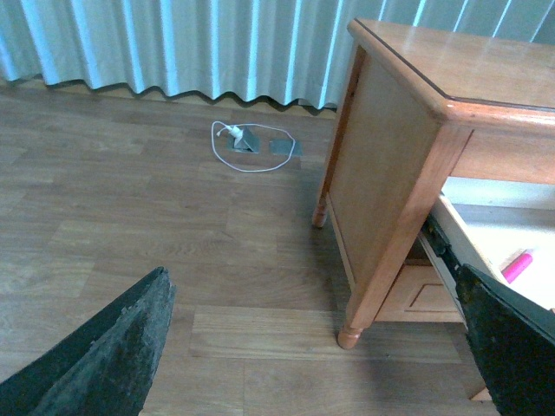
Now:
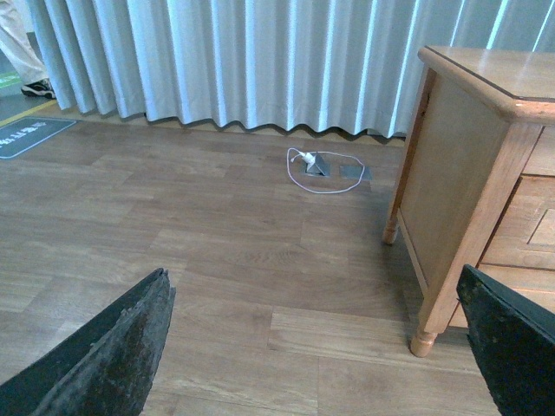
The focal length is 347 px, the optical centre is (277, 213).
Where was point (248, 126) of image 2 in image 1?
[169, 92]
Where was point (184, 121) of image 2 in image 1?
[92, 86]
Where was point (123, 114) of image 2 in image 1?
[9, 76]
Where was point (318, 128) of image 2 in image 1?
[247, 97]
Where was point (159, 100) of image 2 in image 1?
[58, 59]
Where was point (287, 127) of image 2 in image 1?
[213, 96]
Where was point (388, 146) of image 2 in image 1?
[319, 118]
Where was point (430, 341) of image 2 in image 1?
[356, 335]
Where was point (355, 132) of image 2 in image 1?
[285, 102]
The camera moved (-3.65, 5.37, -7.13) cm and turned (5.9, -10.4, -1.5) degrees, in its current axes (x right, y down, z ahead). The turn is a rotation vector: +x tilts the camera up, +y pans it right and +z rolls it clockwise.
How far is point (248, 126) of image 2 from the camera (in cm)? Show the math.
Same point in image 1: (169, 92)
Lens distortion: small
Corrected for the turn = (169, 92) rotated by (-5.9, 10.4, 1.5) degrees = (240, 133)
Disparity in x = 240 - 248 = -8 px, too small to triangulate
Depth by eye: about 170.3 cm
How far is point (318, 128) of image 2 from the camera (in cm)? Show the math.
Same point in image 1: (247, 97)
Lens distortion: small
Corrected for the turn = (247, 97) rotated by (-5.9, 10.4, 1.5) degrees = (313, 136)
Disparity in y = 136 - 128 = 8 px, too small to triangulate
Depth by eye: about 167.2 cm
